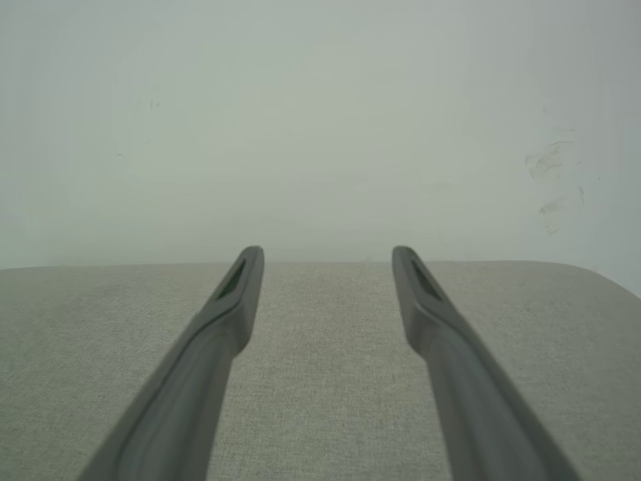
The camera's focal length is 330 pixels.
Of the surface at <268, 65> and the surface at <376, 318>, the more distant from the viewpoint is the surface at <268, 65>.
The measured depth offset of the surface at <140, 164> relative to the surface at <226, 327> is 59.3 centimeters.
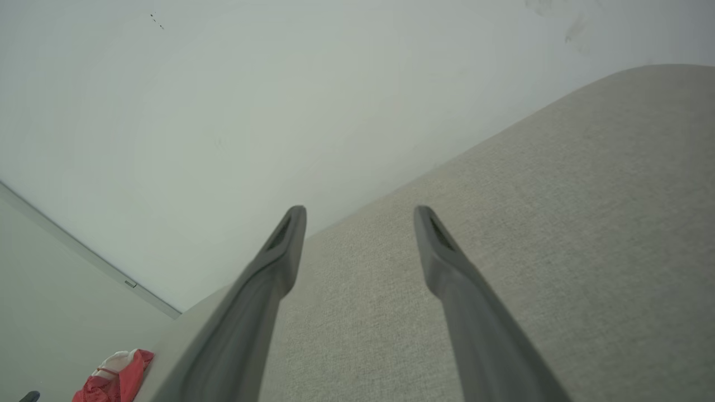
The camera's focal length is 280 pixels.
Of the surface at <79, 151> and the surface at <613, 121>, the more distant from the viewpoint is the surface at <79, 151>.
